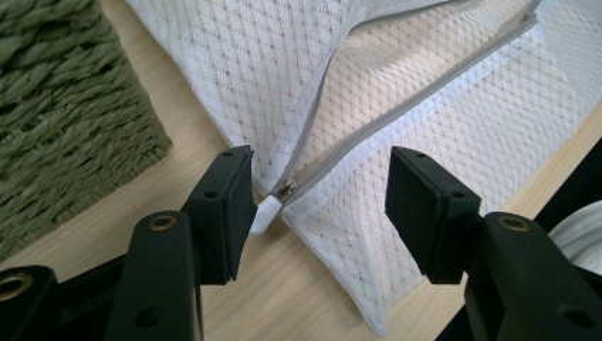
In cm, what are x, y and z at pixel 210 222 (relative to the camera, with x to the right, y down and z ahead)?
(-2.2, 1.3, 7.6)

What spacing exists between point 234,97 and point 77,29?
7.0 centimetres

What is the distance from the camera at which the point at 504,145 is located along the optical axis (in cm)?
19.3

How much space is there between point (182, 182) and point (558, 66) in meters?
0.264

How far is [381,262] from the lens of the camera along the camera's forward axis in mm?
161

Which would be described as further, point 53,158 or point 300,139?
point 300,139

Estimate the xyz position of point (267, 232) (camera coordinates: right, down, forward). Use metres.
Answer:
(-0.017, 0.031, 0.155)

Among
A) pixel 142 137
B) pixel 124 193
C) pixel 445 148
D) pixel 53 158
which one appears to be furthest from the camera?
pixel 445 148

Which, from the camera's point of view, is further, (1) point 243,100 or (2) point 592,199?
(2) point 592,199

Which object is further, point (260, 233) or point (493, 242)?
point (260, 233)

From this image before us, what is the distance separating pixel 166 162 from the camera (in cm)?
15.5

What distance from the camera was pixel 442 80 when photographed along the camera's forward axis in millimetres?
197

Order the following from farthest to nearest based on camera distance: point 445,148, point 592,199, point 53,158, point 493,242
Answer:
point 592,199 > point 445,148 > point 53,158 > point 493,242

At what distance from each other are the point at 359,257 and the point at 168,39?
0.143 metres

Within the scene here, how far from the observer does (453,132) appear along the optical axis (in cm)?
18.9

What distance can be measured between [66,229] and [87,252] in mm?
15

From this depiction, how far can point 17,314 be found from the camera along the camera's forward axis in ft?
0.167

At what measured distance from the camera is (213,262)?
0.258 feet

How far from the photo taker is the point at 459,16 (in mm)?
212

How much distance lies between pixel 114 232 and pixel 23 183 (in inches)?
1.89

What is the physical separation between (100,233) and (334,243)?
0.364ft

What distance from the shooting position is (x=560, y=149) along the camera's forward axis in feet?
0.656

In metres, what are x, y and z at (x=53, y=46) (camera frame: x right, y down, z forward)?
(-0.057, -0.029, 0.071)
